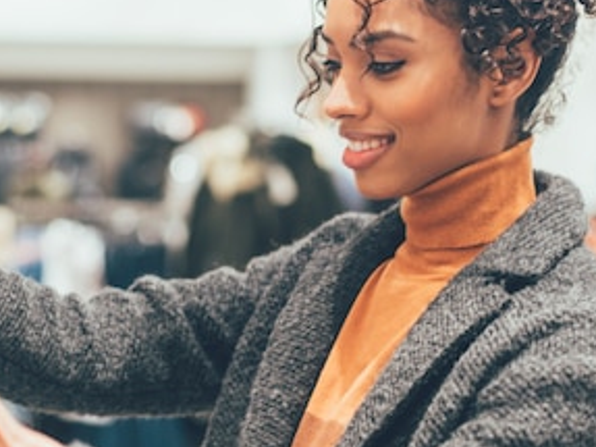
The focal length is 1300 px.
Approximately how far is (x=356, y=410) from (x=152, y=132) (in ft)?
39.7

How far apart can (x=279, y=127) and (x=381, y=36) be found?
4423 millimetres

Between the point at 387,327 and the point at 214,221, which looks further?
the point at 214,221

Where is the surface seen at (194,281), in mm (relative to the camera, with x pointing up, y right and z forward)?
(-66, -118, 1468)

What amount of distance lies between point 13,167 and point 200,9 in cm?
303

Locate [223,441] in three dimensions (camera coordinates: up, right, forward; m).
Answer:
(-0.23, -0.08, 1.36)

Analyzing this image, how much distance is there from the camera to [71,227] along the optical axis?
6088 mm

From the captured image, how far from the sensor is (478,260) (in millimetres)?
1227

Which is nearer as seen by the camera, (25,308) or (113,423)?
(25,308)

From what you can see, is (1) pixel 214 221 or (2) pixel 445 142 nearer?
(2) pixel 445 142

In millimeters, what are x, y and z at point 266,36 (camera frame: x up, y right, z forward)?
(1715, -287, 11947)

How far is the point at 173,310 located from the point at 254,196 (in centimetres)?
387

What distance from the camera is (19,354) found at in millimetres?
1276

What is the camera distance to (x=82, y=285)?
5810mm

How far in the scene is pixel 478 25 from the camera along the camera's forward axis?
1191mm

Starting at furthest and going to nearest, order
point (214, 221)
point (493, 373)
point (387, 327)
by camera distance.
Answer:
point (214, 221)
point (387, 327)
point (493, 373)

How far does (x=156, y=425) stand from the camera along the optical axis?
18.6 ft

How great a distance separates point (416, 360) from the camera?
117cm

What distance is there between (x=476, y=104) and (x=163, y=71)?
12036 millimetres

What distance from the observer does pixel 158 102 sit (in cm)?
1350

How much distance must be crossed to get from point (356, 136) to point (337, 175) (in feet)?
14.4

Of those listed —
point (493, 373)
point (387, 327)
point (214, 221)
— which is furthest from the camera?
point (214, 221)

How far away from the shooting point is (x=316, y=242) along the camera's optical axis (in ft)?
4.89
